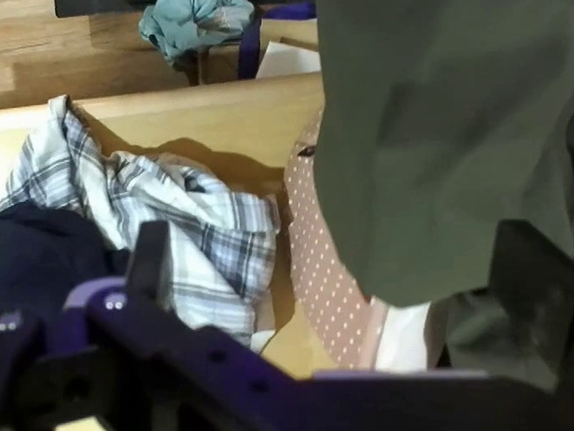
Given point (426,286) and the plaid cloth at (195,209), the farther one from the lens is the plaid cloth at (195,209).
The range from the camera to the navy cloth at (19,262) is 25.6in.
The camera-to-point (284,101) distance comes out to 27.6in.
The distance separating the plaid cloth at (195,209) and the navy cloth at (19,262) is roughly 8.3in.
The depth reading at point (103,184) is 25.5in.
